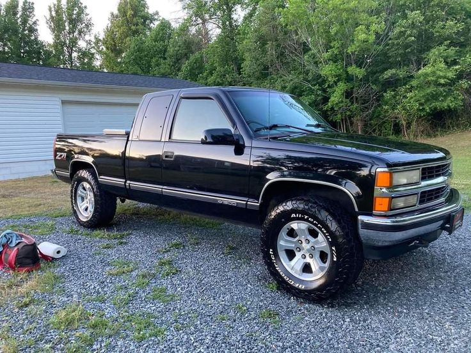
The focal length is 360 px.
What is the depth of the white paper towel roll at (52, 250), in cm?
438.3
